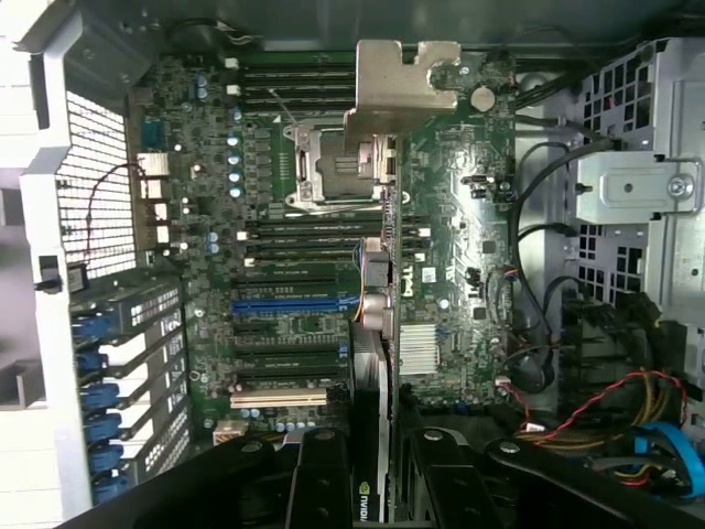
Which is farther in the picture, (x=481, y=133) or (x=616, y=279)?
(x=481, y=133)

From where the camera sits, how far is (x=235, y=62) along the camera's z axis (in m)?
0.331

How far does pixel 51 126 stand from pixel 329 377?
26.8 cm

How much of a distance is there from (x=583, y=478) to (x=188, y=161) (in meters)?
0.349

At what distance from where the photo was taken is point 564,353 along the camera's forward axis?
13.24 inches

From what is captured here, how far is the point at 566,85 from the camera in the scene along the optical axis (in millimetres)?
368

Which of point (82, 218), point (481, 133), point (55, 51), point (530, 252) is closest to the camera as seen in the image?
point (55, 51)

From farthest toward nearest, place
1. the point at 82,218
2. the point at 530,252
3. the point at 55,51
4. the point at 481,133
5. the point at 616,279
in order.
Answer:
the point at 530,252 > the point at 481,133 > the point at 616,279 > the point at 82,218 > the point at 55,51

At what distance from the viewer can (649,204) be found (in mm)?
291

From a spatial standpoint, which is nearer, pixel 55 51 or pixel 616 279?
pixel 55 51

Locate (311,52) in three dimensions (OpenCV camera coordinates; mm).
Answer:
(-32, -174, 346)

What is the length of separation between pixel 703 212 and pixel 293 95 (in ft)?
1.017

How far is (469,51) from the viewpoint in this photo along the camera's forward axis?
13.83 inches

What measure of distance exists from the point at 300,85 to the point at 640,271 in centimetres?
29.2

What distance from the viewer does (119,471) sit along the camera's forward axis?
0.270 metres

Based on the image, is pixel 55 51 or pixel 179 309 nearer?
pixel 55 51

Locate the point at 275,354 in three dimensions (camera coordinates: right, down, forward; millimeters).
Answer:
(-66, 73, 376)

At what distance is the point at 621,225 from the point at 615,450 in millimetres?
161

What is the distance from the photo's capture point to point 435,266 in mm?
373

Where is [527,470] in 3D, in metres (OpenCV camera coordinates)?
(0.037, 0.042, 0.091)

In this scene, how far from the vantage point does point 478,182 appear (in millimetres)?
357

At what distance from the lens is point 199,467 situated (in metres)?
0.090

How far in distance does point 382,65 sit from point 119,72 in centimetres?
24.3
